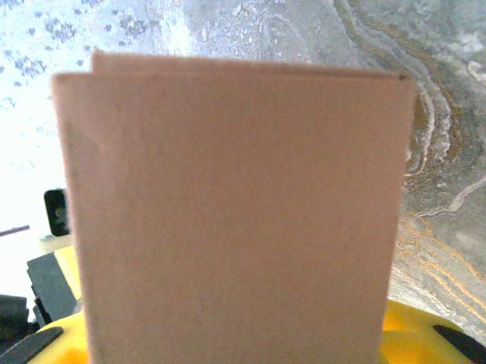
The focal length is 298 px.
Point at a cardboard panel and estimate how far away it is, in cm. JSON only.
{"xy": [236, 206], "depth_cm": 4.7}
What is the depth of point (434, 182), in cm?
8.2
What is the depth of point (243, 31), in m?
0.18
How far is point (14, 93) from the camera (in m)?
0.54
